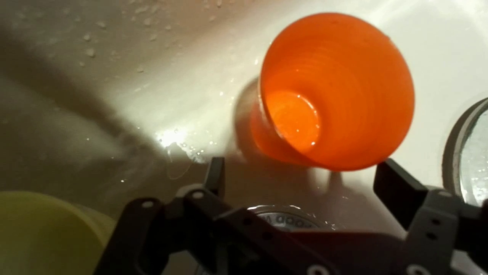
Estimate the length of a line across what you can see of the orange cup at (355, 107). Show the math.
Real span ≈ 7.8 cm
Endpoints: (278, 35), (398, 147)
Apparent span = √((398 - 278)² + (147 - 35)²) = 164 px
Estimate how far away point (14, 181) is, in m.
0.17
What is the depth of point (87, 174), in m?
0.18
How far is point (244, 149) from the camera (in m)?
0.20
